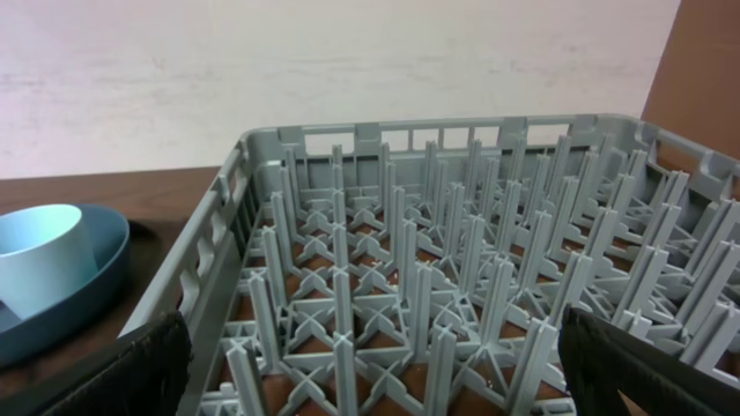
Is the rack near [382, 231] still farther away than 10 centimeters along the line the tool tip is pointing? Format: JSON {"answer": true}
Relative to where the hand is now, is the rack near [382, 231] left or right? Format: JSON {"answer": "right"}
